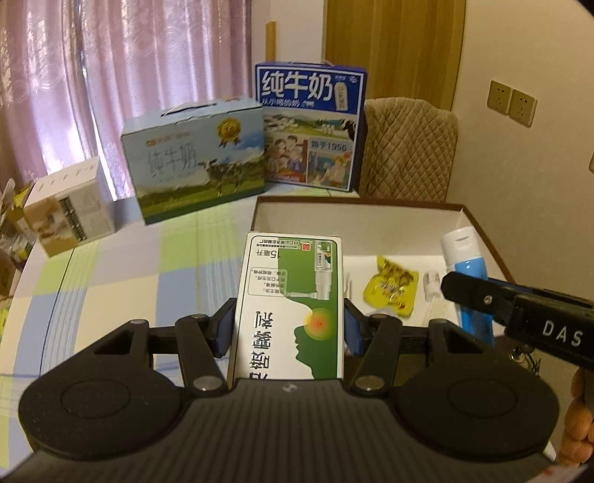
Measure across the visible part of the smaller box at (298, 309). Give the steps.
True size ~ 5.3 cm
Opposite edges: (236, 308), (343, 310)
Apparent size = sqrt((343 - 236)**2 + (310 - 308)**2) = 107 px
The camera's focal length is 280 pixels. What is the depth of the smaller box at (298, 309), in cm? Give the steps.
Depth = focal length * true size / apparent size = 280 * 5.3 / 107 = 13.9 cm
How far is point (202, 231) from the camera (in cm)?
51.9
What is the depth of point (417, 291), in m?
0.41
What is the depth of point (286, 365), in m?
0.12
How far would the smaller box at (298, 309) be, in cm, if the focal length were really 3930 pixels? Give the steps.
Depth = focal length * true size / apparent size = 3930 * 5.3 / 107 = 194.7 cm
